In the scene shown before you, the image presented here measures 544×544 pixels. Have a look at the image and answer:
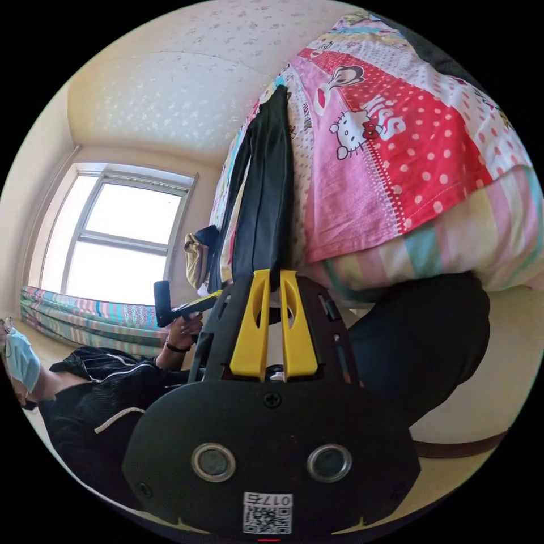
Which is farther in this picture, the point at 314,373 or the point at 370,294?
the point at 370,294

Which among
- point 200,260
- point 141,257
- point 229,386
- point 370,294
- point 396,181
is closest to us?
point 229,386

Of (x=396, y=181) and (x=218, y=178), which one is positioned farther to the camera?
(x=218, y=178)

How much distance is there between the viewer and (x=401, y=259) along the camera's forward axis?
0.400 feet

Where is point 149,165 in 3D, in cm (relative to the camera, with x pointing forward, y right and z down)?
(130.0, -152.2, -137.5)

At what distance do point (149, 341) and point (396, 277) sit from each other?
170.7 cm

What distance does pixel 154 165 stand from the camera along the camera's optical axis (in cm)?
135.5

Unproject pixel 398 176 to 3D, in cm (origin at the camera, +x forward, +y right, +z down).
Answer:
(9.8, 11.4, -9.1)

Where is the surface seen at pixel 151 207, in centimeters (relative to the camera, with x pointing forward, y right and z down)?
(152.1, -151.7, -86.7)

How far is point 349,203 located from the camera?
15.1 cm

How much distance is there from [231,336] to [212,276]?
69.2cm

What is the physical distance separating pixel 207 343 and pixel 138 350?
163.0 cm

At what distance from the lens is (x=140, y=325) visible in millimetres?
1197

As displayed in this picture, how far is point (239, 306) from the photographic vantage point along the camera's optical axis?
8.7 cm

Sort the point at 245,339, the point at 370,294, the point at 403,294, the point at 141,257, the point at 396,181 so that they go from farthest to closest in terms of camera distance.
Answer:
the point at 141,257 → the point at 370,294 → the point at 403,294 → the point at 396,181 → the point at 245,339

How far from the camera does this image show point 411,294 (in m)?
0.140

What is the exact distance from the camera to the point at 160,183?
1.536 metres

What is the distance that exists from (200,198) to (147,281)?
3.736ft

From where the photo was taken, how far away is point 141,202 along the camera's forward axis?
145.8 cm

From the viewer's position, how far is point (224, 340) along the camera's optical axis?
0.226ft

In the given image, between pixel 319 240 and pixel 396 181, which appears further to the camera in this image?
pixel 319 240

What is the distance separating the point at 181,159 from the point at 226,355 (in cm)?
243.7

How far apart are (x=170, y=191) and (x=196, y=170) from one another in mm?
436
